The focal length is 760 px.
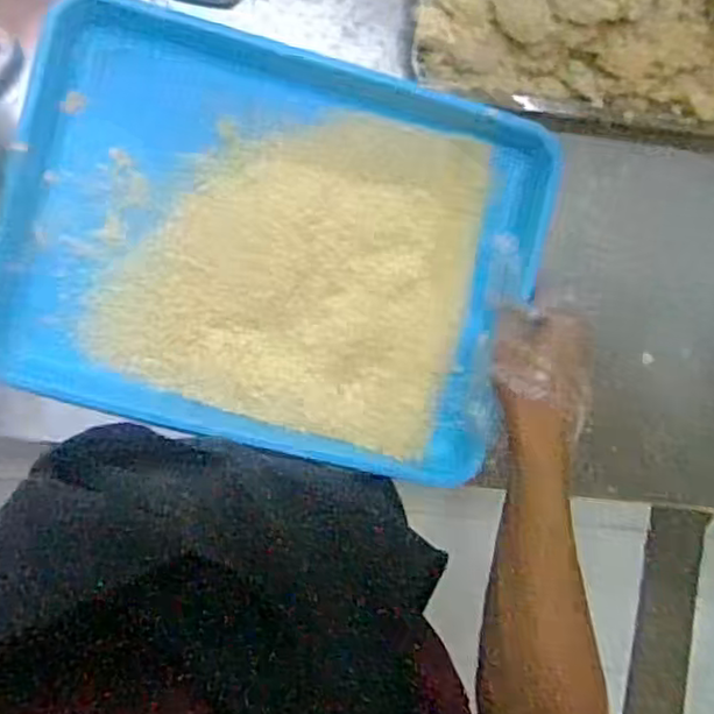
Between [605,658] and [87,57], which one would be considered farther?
[605,658]

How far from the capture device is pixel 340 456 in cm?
62.7

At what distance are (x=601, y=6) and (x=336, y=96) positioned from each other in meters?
0.207

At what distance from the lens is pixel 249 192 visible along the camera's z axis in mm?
616

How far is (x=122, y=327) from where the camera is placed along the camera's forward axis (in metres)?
0.614

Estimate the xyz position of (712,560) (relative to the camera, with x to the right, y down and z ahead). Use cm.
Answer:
(79.5, 45.6, 172.0)

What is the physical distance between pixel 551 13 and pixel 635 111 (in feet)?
0.416

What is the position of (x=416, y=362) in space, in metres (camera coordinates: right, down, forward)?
(0.049, 0.004, 0.631)

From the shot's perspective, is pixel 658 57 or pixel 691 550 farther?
pixel 691 550

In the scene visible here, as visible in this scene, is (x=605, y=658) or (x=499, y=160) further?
(x=605, y=658)

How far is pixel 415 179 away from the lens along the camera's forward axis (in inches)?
24.54

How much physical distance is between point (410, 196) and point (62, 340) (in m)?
0.304

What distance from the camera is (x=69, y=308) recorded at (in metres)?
0.603

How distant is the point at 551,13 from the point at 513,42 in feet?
0.124

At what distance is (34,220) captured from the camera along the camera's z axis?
0.588 m

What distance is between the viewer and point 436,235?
0.626 m

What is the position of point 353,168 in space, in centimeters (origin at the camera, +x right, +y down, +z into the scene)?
(-0.3, -15.6, 62.1)

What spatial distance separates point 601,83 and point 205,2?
0.322 m

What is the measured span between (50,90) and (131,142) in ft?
0.226

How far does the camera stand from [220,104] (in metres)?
0.606

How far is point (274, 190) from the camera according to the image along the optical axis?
0.617 meters
